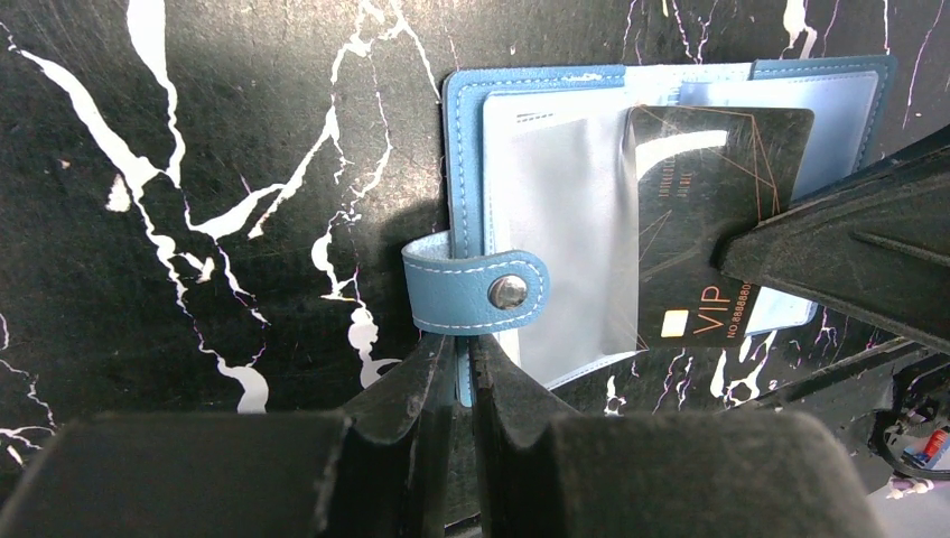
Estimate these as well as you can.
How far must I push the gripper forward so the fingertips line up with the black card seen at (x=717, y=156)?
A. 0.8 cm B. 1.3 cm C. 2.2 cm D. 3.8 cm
D.
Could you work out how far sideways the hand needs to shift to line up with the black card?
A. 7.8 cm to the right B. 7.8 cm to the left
A.
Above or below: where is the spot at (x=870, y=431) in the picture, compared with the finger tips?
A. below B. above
A.
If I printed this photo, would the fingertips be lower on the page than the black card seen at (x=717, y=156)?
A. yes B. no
A.
